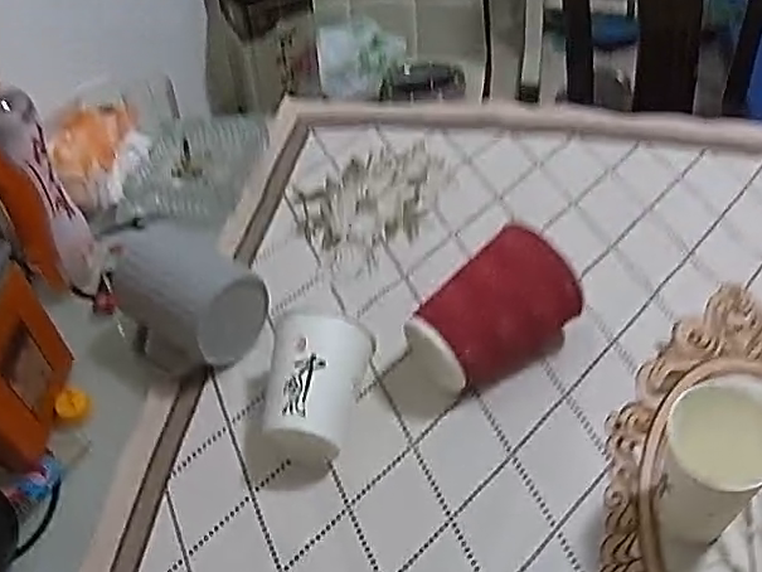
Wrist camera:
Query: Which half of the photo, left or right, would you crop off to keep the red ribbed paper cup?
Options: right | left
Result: left
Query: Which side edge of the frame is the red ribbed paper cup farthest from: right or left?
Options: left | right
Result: left
